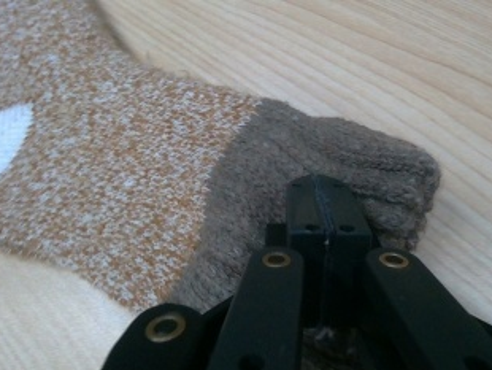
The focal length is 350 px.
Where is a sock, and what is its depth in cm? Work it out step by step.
Location: (134, 194)
Opposite edges: (106, 292), (199, 81)
Size in the image = sqrt((199 - 106)^2 + (292 - 81)^2) = 231 px
Physical size: about 8.9 cm
Distance = focal length * physical size / size in the image = 350 * 8.9 / 231 = 13.5 cm
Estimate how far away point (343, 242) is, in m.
0.076
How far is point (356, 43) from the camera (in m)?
0.168
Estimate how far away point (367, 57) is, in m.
0.164
